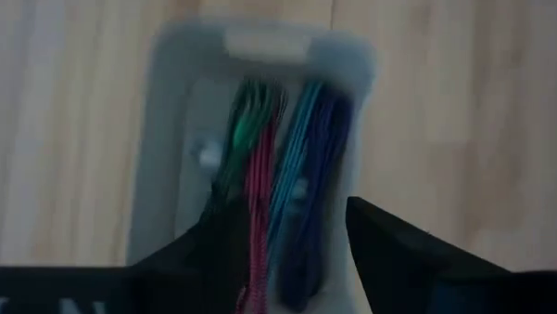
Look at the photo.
the depth at the point at (256,85)? [cm] A rough figure will do. Just the number.

19

Say which is more distant from the camera: the point at (307,12) or the point at (210,206).

point at (307,12)

What's the 3D distance the point at (58,175) to the point at (343,151)? [cm] A rough figure will do. Just the number.

23

From the camera, how far is the point at (368,203)? [cm] A rough figure will do. Just the number.

10

How far back from the lens is the point at (58,175)? [cm] A rough figure will do. Just the number.

23

The point at (386,251) — depth? [cm] A rough figure will do. Just the number.

8

